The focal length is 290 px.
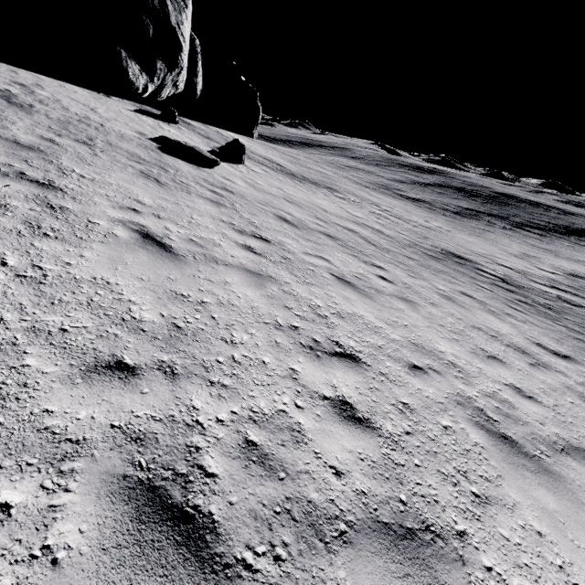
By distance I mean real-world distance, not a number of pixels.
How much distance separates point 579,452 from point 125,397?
6.15m

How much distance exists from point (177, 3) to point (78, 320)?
2689 millimetres

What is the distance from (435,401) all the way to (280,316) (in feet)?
8.19

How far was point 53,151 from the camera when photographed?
22.1 ft

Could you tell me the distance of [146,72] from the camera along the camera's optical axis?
1515mm

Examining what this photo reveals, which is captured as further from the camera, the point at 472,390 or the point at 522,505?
the point at 472,390

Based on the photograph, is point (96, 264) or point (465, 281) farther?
point (465, 281)

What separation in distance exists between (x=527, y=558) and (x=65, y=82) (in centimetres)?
2565

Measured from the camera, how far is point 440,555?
7.46ft

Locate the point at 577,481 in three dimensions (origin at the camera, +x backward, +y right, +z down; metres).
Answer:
(-3.75, 3.65, 2.42)

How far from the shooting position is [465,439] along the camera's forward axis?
363 centimetres

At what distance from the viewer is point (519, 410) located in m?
4.76

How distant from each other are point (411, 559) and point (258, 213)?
28.7 feet

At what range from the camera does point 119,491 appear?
184cm

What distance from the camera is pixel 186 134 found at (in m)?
18.9

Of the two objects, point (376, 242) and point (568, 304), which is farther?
point (568, 304)

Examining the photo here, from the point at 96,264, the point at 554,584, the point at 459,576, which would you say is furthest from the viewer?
the point at 96,264

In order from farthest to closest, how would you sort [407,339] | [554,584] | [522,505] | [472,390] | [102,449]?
[407,339] → [472,390] → [522,505] → [554,584] → [102,449]

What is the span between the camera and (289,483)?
2.30 meters

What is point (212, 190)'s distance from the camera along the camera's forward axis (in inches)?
373

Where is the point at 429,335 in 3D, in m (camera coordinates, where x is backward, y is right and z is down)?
(-6.09, 2.85, 0.89)

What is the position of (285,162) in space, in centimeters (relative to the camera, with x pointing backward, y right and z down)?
(-2995, -70, -1334)

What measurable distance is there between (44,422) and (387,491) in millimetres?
2736
